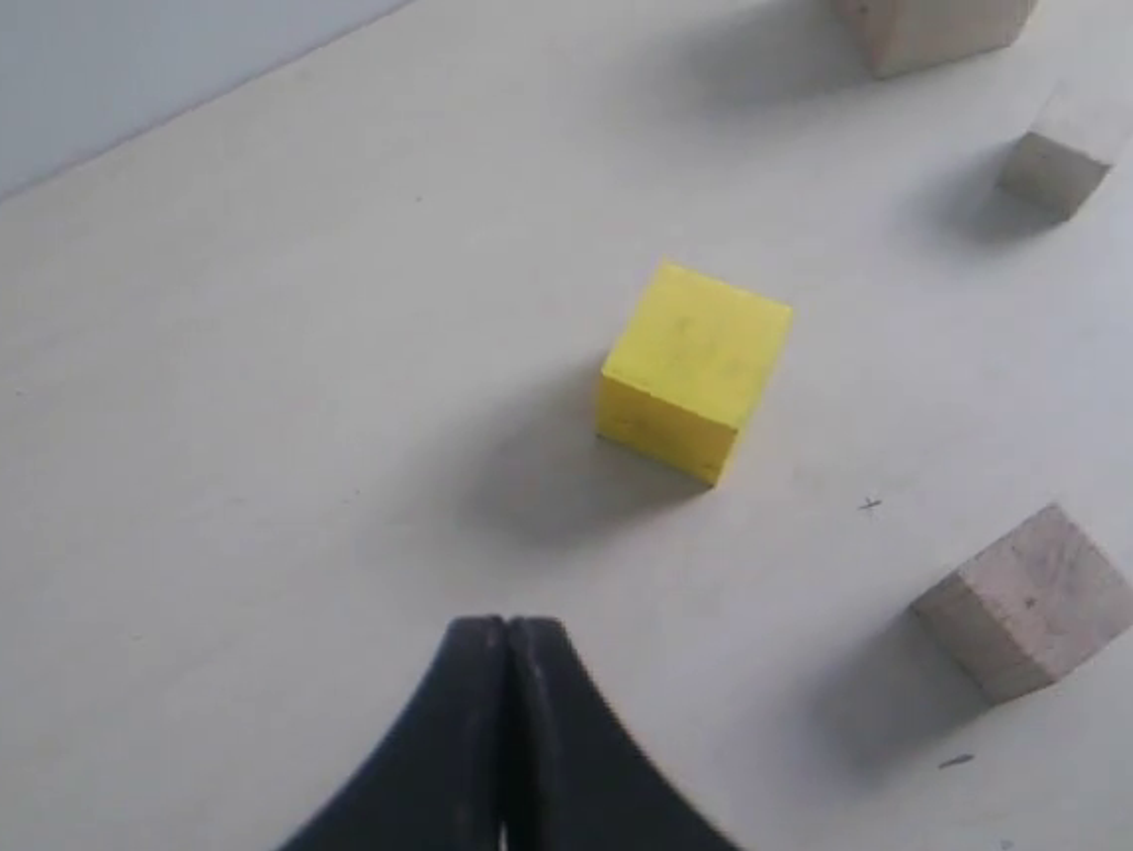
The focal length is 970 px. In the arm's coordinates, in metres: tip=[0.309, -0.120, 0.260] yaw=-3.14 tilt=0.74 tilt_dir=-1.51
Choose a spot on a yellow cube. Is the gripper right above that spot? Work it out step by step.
Yellow cube: at (687, 375)
Going straight down, the gripper lands at: (545, 783)
Error right in the image ≈ 0.059 m
Error up in the image ≈ 0.150 m
Image right, in the arm's axes = (cos(yaw), sin(yaw)) = (cos(-3.14), sin(-3.14)) = (-1.000, -0.002)
Image up, in the arm's axes = (-sin(yaw), cos(yaw)) = (0.002, -1.000)
Move = error right × image right + error up × image up = 0.059 × (-1.000, -0.002) + 0.150 × (0.002, -1.000) = (-0.059, -0.150) m
Goal = tip + move = (0.309, -0.120) + (-0.059, -0.150) = (0.250, -0.270) m
Distance to move = √((-0.059)² + (-0.150)²) = 0.161 m
Lined up (within 0.02 m)? 0.161 ≥ 0.02, so no
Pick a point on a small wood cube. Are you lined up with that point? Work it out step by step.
Small wood cube: at (1029, 608)
Going straight down, the gripper lands at: (545, 783)
Error right in the image ≈ 0.175 m
Error up in the image ≈ 0.058 m
Image right, in the arm's axes = (cos(yaw), sin(yaw)) = (cos(-3.14), sin(-3.14)) = (-1.000, -0.002)
Image up, in the arm's axes = (-sin(yaw), cos(yaw)) = (0.002, -1.000)
Move = error right × image right + error up × image up = 0.175 × (-1.000, -0.002) + 0.058 × (0.002, -1.000) = (-0.175, -0.058) m
Goal = tip + move = (0.309, -0.120) + (-0.175, -0.058) = (0.134, -0.178) m
Distance to move = √((-0.175)² + (-0.058)²) = 0.184 m
Lined up (within 0.02 m)? 0.184 ≥ 0.02, so no
